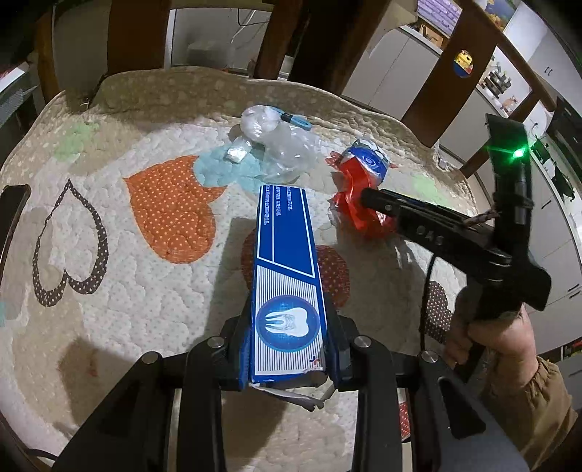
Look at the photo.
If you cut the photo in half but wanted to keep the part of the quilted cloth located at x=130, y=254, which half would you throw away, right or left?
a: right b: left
a
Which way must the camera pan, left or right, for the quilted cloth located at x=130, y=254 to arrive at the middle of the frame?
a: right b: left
b
